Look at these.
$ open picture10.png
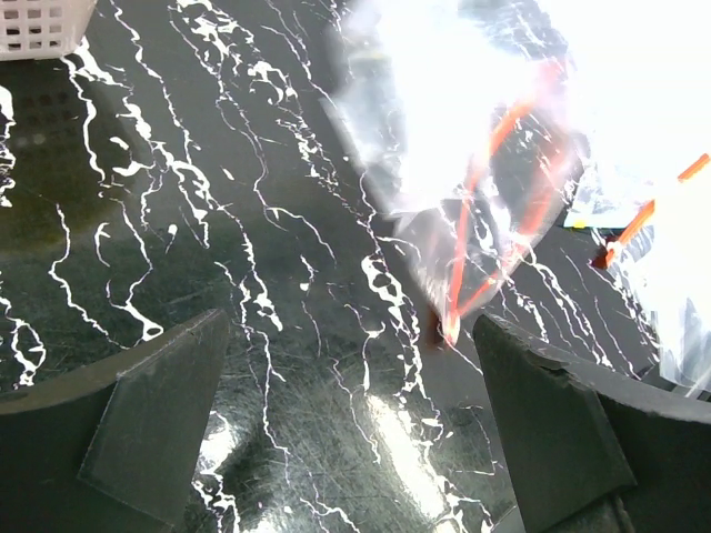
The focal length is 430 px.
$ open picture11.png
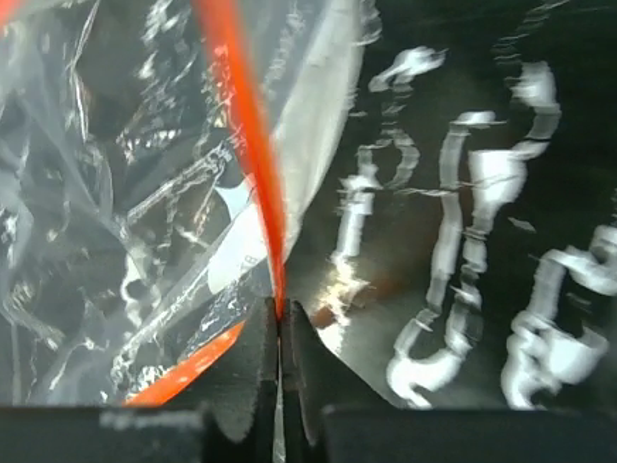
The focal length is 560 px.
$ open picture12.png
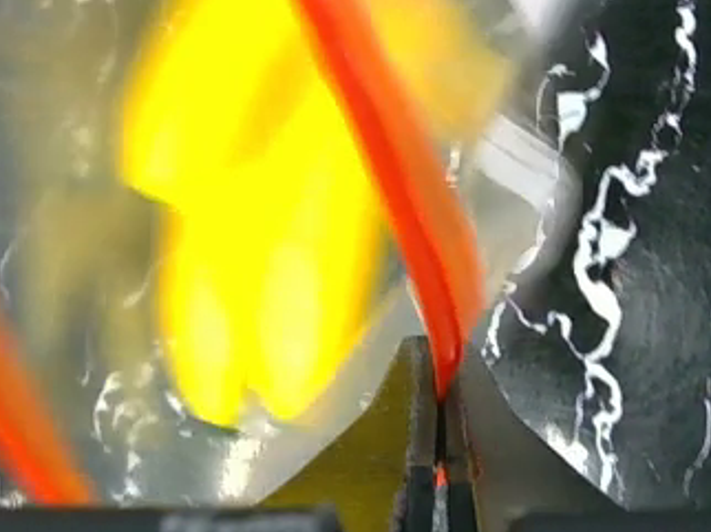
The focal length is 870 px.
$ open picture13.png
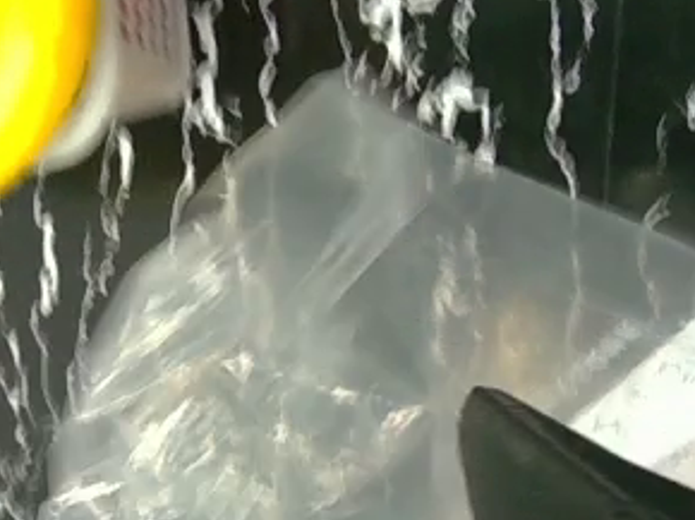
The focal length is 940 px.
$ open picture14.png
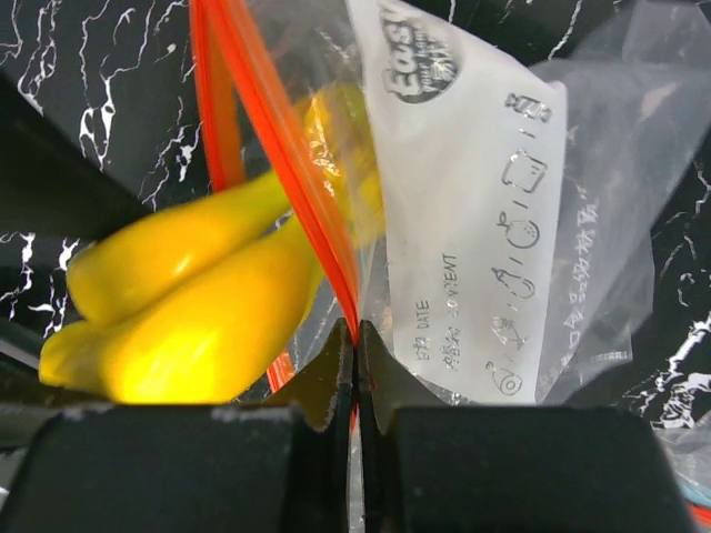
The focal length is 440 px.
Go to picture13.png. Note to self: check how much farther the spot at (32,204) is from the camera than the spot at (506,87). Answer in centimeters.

13 cm

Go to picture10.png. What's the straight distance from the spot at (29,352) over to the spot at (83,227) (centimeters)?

7 cm

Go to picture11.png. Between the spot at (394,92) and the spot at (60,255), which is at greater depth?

the spot at (60,255)

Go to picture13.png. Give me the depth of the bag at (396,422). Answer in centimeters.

42 cm

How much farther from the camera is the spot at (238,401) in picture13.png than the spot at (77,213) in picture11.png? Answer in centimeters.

19 cm

